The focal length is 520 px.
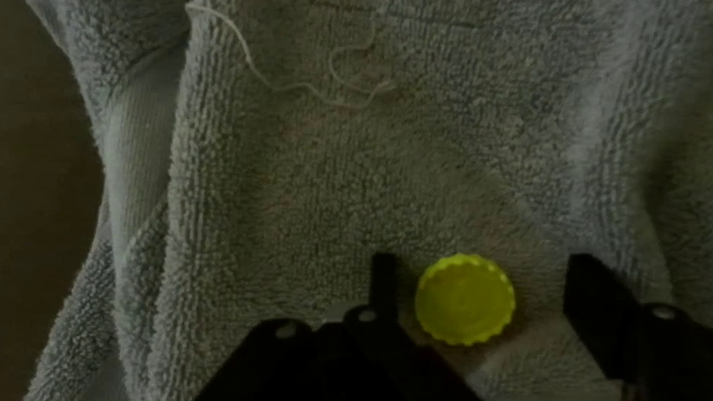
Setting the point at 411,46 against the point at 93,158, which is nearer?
the point at 411,46

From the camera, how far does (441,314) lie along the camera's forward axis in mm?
156

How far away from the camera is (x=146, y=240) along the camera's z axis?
0.157 m

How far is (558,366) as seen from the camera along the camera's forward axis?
15.0cm

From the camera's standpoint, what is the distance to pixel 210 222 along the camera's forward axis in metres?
0.156

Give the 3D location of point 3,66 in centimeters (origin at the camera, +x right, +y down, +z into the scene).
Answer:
(-13.7, -5.2, 21.6)

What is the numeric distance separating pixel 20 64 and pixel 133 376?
135 millimetres

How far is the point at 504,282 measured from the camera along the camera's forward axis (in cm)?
15.4

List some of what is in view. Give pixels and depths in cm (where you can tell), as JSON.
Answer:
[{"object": "yellow ring", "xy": [465, 300]}, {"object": "loose thread", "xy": [285, 86]}, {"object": "grey towel", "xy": [371, 195], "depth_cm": 16.2}]

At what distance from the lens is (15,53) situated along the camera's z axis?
21.6 cm

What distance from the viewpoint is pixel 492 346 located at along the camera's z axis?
0.518 feet

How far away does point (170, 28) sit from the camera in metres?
0.168

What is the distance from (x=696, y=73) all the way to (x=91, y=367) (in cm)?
20.8

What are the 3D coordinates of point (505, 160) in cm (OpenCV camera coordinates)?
(4.6, -1.2, 15.8)

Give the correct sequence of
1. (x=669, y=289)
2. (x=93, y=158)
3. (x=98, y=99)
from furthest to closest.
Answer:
1. (x=93, y=158)
2. (x=98, y=99)
3. (x=669, y=289)

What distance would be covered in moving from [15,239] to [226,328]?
0.375ft

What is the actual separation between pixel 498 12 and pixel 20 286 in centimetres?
20.5

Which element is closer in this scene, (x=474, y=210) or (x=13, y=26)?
(x=474, y=210)
